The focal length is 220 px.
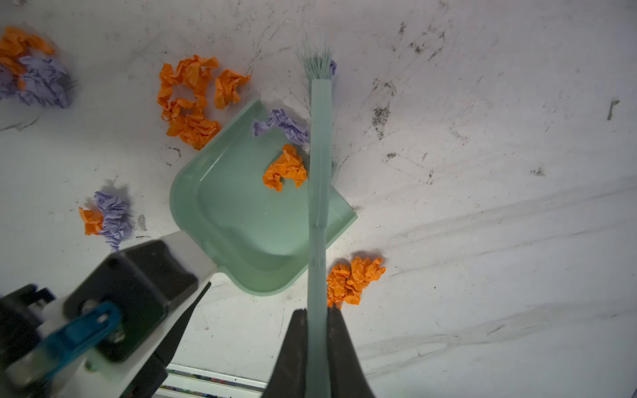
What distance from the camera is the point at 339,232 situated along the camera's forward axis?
0.764ft

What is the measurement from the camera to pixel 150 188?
24.4 centimetres

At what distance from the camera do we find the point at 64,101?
22.3 centimetres

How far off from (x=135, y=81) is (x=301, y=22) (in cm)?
16.9

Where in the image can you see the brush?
(319, 165)

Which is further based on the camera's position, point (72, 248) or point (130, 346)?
point (72, 248)

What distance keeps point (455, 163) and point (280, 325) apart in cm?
25.7

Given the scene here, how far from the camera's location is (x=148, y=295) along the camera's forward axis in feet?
0.277

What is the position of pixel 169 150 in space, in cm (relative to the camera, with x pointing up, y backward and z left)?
(4.1, -23.2, 15.1)

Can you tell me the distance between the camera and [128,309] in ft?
0.278

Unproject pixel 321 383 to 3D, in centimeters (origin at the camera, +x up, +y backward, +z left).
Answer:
(-5.8, -7.3, -0.2)

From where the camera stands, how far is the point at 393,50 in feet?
0.643

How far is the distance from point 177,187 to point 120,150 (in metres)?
0.095

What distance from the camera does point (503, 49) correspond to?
190 mm

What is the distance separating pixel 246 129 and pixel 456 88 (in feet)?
0.642

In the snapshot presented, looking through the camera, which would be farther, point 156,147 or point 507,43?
point 156,147

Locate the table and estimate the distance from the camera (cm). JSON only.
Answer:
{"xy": [483, 240], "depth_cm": 23.0}

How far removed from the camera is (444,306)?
0.824ft

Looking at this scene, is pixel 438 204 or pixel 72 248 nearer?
pixel 438 204
